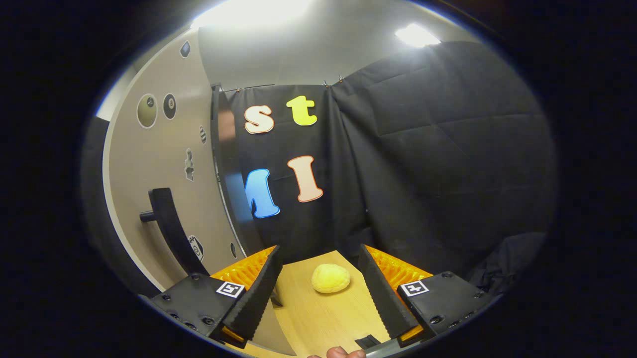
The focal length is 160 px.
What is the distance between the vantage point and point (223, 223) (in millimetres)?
309

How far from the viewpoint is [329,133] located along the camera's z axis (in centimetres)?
105.8

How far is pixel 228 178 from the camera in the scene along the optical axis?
392 millimetres

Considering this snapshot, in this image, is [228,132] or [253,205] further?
[253,205]

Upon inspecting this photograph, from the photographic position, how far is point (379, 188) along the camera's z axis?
82.2cm

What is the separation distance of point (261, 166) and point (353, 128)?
2.114 ft

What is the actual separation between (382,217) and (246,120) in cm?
105.9

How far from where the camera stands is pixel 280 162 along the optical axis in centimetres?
92.6

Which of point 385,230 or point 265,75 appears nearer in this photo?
point 385,230

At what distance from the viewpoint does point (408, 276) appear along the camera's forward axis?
0.256 ft

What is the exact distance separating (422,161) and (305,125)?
30.57 inches

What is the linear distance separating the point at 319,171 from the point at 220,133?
2.298 feet

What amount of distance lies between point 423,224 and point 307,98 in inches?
48.19

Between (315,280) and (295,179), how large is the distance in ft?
2.091

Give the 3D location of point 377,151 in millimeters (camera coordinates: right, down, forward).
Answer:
(325, -199, 824)

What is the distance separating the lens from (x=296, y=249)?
2.890 feet

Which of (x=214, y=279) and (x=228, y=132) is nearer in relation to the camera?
(x=214, y=279)

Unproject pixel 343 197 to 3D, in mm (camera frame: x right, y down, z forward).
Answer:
(153, 106, 992)

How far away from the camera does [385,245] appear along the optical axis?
0.788 m

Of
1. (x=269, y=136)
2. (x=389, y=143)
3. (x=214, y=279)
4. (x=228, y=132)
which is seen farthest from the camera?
(x=269, y=136)

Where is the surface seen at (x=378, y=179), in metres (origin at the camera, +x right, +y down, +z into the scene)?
(0.326, -0.022, 0.826)

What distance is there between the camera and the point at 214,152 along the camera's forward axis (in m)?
0.338

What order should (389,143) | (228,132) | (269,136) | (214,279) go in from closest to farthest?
1. (214,279)
2. (228,132)
3. (389,143)
4. (269,136)
